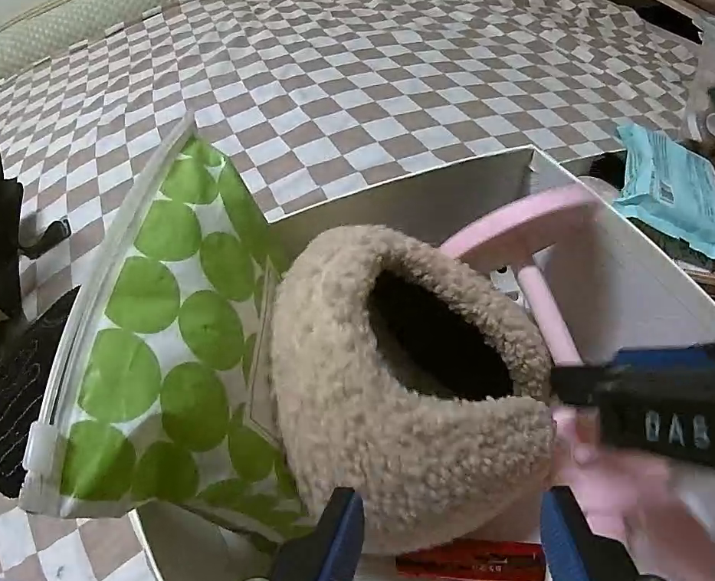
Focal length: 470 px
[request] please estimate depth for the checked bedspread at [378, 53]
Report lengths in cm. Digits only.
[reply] 60
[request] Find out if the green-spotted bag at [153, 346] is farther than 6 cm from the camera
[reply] Yes
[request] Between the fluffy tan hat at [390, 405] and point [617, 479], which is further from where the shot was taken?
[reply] point [617, 479]
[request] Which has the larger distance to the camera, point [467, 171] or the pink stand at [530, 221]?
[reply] point [467, 171]
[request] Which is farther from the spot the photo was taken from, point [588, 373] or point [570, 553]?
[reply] point [588, 373]
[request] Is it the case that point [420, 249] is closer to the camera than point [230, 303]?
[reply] No
